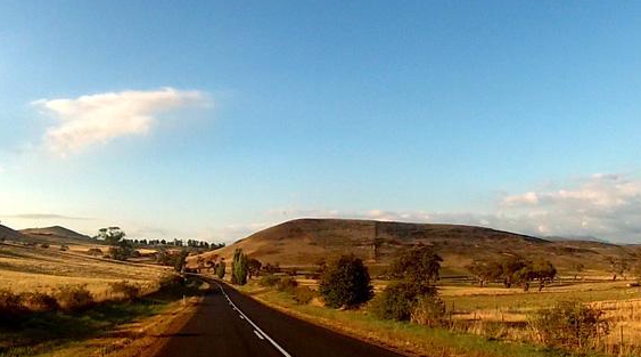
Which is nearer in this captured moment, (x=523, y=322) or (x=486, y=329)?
(x=486, y=329)

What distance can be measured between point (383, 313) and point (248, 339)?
1261cm

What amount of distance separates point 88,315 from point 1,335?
36.5 ft

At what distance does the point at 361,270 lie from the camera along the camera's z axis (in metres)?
51.5

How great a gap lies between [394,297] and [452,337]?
12.3 m

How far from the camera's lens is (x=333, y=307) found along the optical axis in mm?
50500

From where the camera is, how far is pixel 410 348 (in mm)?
20741

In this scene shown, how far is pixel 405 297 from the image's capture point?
110 ft

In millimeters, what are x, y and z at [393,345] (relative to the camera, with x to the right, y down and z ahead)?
(2878, 6721, 21938)

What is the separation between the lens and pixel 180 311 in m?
42.2

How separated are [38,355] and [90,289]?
35125 mm

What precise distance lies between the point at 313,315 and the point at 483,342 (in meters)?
22.8

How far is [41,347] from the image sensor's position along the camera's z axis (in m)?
20.5

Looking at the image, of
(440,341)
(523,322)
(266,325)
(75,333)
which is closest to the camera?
(440,341)

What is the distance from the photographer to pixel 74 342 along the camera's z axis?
870 inches

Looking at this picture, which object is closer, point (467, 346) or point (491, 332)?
point (467, 346)

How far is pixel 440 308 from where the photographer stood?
29.1 meters

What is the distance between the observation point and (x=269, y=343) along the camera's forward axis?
70.5 feet

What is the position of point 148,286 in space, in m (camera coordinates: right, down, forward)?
(-22.12, 13.97, 66.73)

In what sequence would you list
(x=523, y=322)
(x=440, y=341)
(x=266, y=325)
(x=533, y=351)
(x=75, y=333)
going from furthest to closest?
(x=523, y=322), (x=266, y=325), (x=75, y=333), (x=440, y=341), (x=533, y=351)

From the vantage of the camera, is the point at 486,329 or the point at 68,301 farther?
the point at 68,301

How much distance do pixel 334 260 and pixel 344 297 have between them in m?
4.27

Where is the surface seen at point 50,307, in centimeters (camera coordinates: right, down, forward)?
(-1604, 769, 3035)
